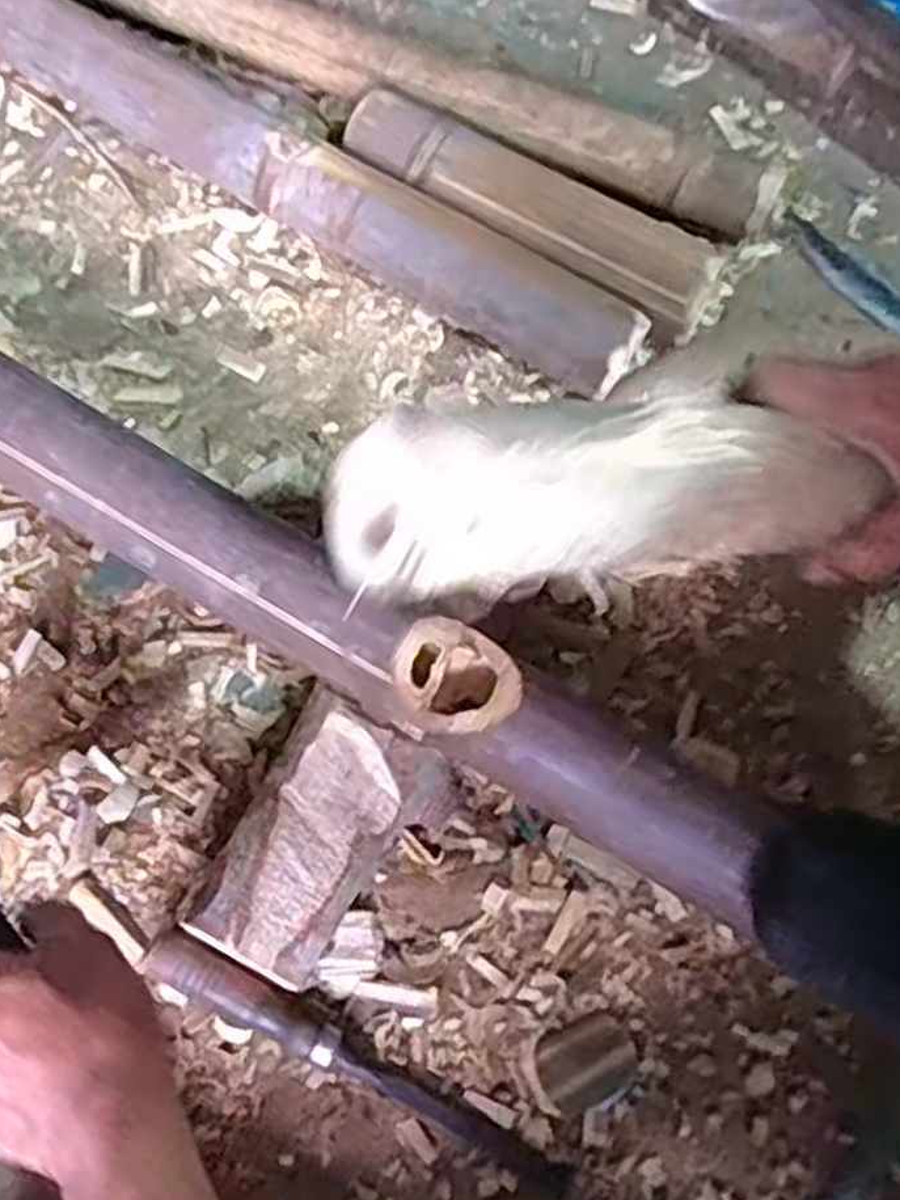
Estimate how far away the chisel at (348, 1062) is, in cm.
52.6
